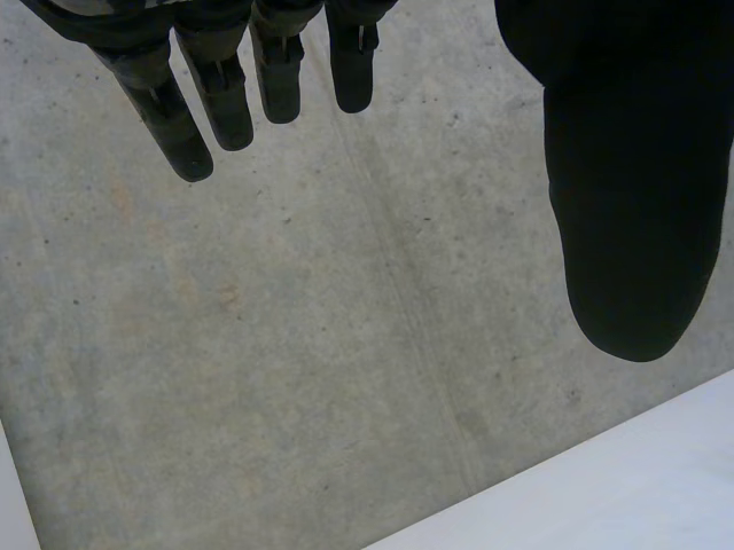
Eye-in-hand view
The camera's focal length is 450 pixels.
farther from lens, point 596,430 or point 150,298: point 596,430
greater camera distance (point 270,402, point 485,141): point 485,141
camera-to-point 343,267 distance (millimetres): 686
